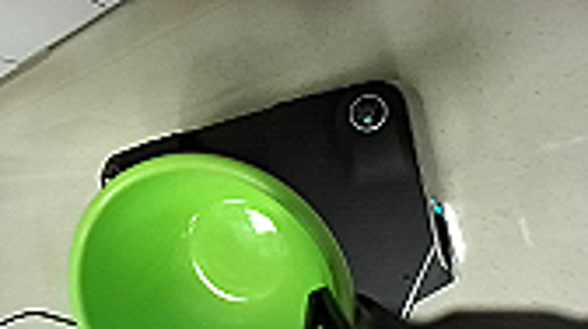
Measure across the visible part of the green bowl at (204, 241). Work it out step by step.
Physical size ≈ 12.6 cm
Edge pixels: (75, 241), (334, 241)
Apparent size = 334 − 75 = 259 px
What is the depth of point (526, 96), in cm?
61.8
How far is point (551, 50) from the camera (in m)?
0.603
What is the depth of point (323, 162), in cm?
47.6
